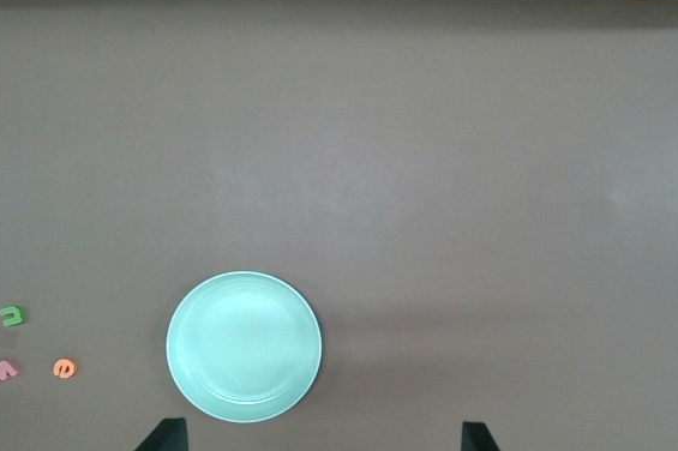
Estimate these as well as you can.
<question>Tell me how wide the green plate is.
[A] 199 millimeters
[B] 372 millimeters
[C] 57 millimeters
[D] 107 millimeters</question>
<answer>A</answer>
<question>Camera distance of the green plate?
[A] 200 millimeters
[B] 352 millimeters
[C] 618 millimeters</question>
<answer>C</answer>
